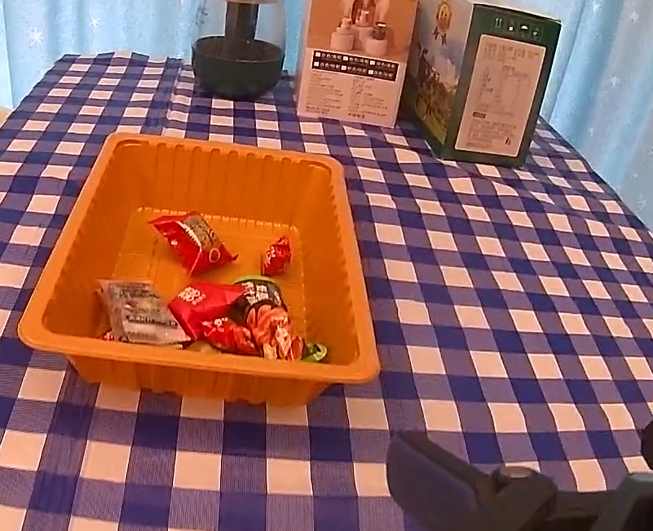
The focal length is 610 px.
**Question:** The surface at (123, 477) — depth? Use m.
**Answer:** approximately 0.331m

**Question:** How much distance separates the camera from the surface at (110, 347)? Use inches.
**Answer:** approximately 12.9in

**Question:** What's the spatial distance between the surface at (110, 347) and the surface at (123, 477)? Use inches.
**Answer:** approximately 3.2in

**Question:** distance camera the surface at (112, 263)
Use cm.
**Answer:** approximately 47.0cm

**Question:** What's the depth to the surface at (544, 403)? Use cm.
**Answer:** approximately 45.6cm

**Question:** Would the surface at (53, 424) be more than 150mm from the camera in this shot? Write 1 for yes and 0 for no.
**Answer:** 1

